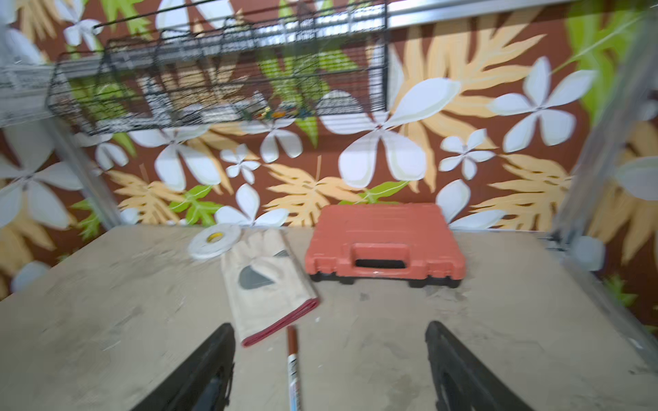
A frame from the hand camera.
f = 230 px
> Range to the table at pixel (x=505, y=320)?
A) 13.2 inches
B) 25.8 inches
A)
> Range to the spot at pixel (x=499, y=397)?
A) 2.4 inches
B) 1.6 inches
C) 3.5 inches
A)
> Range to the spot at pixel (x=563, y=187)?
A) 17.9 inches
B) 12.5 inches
A)
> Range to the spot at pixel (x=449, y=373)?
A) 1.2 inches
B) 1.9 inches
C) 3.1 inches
C)
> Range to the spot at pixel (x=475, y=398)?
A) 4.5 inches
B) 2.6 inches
B)
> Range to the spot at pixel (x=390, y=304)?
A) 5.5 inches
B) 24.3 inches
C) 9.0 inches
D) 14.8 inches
D)
